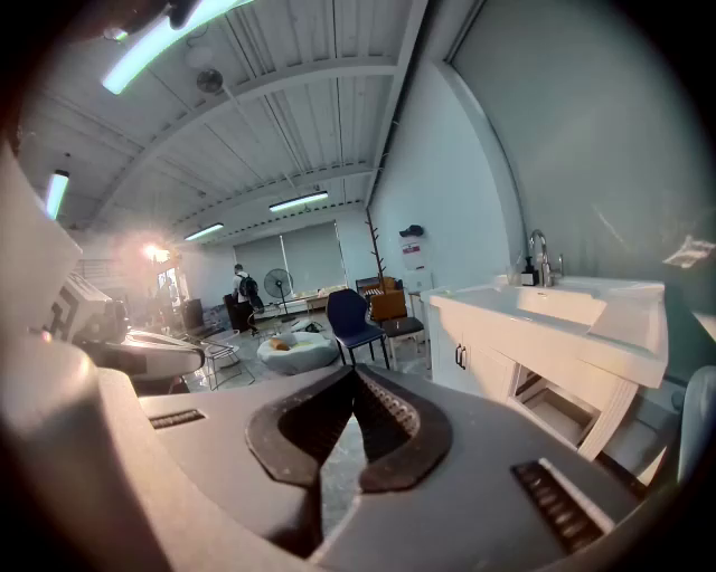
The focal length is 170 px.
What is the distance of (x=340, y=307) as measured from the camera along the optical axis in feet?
5.622

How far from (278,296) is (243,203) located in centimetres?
254.6

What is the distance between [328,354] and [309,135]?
115.63 inches

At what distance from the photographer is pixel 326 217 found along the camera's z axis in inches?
172.78

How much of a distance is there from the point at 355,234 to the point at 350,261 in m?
0.779

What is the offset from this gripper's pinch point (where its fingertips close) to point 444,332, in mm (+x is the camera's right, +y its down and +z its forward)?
(482, 213, 735)

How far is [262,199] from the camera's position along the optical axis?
293.3 cm

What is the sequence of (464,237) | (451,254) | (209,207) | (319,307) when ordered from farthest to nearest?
1. (319,307)
2. (209,207)
3. (451,254)
4. (464,237)

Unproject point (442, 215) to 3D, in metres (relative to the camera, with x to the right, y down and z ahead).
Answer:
(0.789, -0.640, 1.410)

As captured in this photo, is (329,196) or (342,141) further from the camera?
(329,196)

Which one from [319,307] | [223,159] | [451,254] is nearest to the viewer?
[451,254]

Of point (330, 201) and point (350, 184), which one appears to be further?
point (330, 201)

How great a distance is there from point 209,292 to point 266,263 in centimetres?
223.7

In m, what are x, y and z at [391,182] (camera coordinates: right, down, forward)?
(0.568, -1.721, 2.589)

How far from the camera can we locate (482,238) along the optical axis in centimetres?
98.1

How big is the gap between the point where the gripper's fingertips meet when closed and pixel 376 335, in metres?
1.444

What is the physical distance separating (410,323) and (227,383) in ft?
7.945

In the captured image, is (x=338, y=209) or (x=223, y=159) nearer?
(x=223, y=159)

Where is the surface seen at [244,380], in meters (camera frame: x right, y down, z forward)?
(-1.470, 1.261, 1.772)

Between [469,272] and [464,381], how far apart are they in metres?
0.859

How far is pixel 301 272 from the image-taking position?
177.70 inches

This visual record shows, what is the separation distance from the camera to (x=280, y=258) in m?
4.435

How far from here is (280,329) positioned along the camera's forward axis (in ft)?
12.100

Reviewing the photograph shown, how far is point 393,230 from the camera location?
10.193 feet

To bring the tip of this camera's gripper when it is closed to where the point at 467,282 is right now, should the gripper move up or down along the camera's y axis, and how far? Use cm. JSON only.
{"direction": "up", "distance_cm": 6.6}

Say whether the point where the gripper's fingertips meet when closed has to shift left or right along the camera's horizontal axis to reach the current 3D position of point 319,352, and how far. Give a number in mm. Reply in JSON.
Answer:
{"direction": "left", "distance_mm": 426}

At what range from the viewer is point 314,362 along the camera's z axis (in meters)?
1.759
